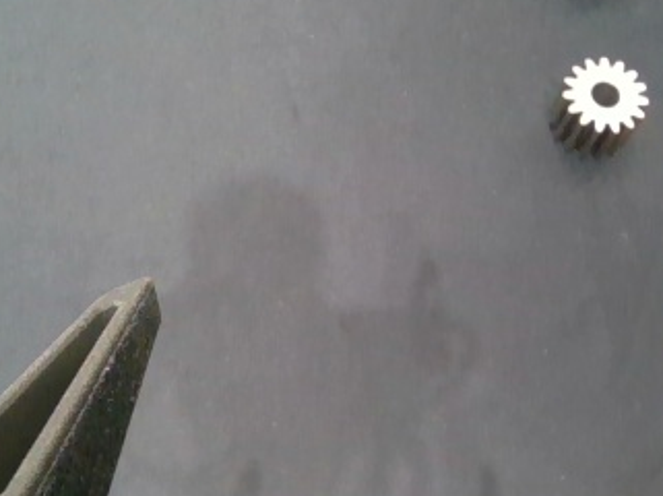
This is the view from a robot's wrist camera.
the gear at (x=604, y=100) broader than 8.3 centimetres no
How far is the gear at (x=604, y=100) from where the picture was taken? 13.3 inches
